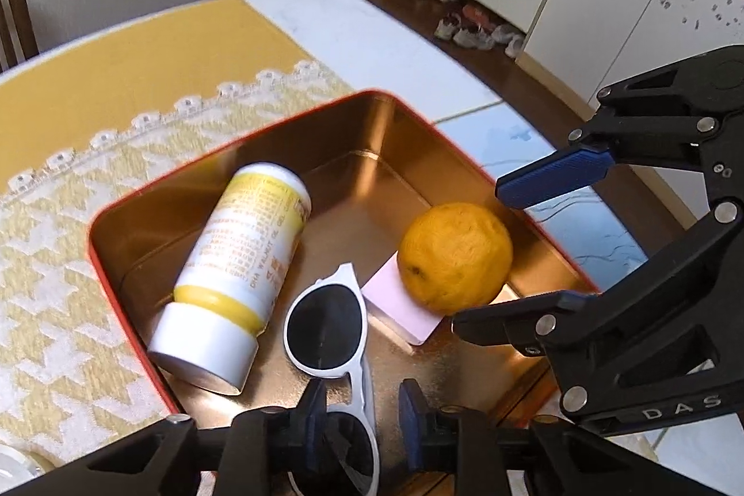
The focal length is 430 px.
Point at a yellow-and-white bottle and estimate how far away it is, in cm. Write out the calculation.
Location: (237, 271)
Edges: (187, 257), (279, 292)
Apparent size = √((279 − 187)² + (292 − 257)²) = 98 px
Actual size ≈ 4.2 cm
Depth = focal length × actual size ÷ apparent size = 430 × 4.2 ÷ 98 = 18.4 cm
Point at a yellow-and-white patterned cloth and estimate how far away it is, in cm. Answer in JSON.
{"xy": [22, 271], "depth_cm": 20.0}
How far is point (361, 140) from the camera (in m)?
0.25
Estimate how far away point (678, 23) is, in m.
1.03
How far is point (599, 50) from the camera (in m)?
1.37
